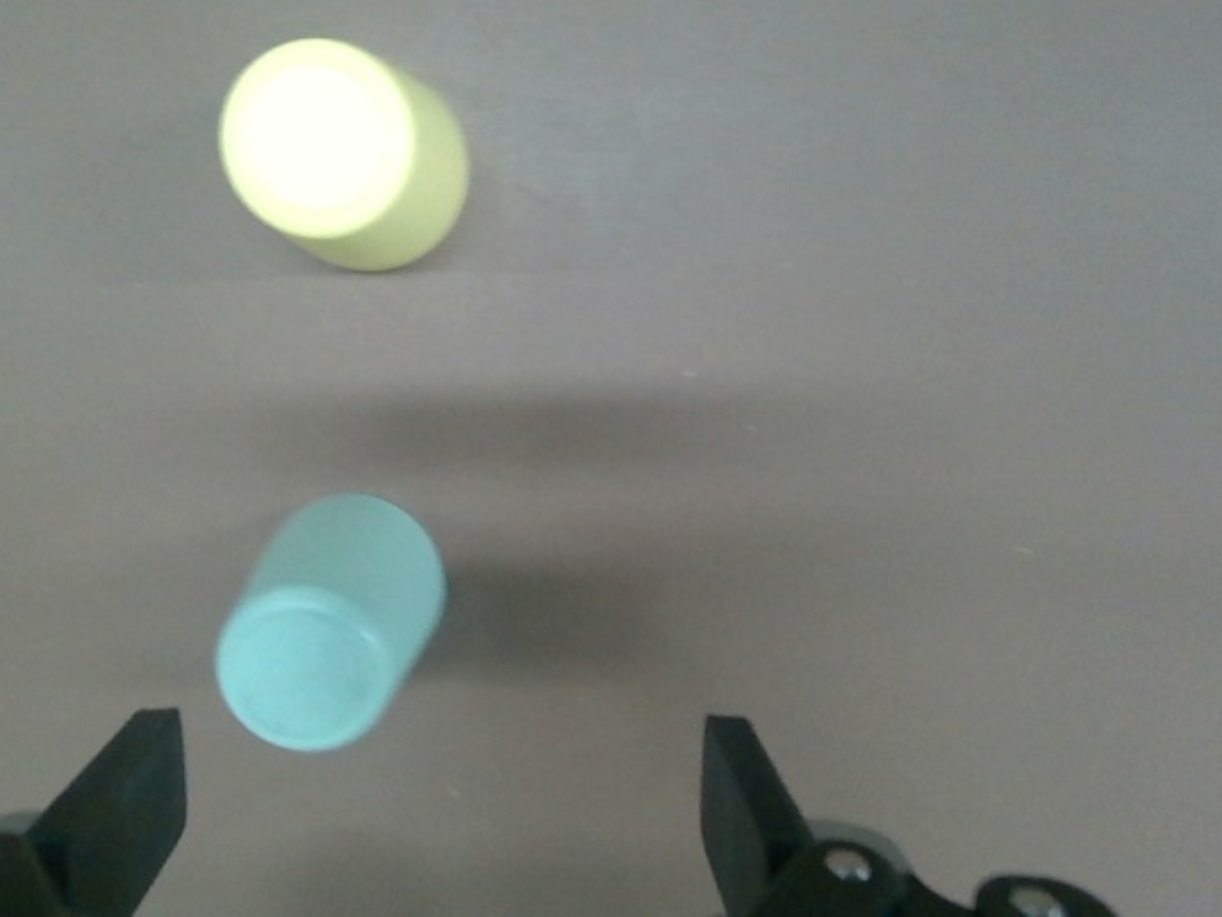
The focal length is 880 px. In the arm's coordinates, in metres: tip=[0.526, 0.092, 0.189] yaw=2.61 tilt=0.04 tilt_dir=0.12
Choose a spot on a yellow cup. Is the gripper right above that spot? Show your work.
Yellow cup: at (335, 151)
Where the gripper would land: (493, 498)
Gap right in the image: about -0.040 m
Gap up in the image: about 0.123 m
Image right, in the arm's axes = (cos(yaw), sin(yaw)) = (cos(2.61), sin(2.61)) = (-0.862, 0.507)
Image up, in the arm's axes = (-sin(yaw), cos(yaw)) = (-0.507, -0.862)
Move = gap right * image right + gap up * image up = -0.040 * (-0.862, 0.507) + 0.123 * (-0.507, -0.862) = (-0.028, -0.126) m
Goal = tip + move = (0.526, 0.092) + (-0.028, -0.126) = (0.498, -0.034) m
Distance to move = sqrt((-0.028)^2 + (-0.126)^2) = 0.129 m
Lined up (within 0.02 m)? 0.129 >= 0.02, so no
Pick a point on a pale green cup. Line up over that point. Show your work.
Pale green cup: at (324, 629)
Where the gripper would land: (493, 498)
Gap right in the image: about -0.050 m
Gap up in the image: about -0.021 m
Image right, in the arm's axes = (cos(yaw), sin(yaw)) = (cos(2.61), sin(2.61)) = (-0.862, 0.507)
Image up, in the arm's axes = (-sin(yaw), cos(yaw)) = (-0.507, -0.862)
Move = gap right * image right + gap up * image up = -0.050 * (-0.862, 0.507) + (-0.021) * (-0.507, -0.862) = (0.054, -0.007) m
Goal = tip + move = (0.526, 0.092) + (0.054, -0.007) = (0.580, 0.085) m
Distance to move = sqrt(0.054^2 + (-0.007)^2) = 0.054 m
Already lined up (within 0.02 m)? 0.054 >= 0.02, so no
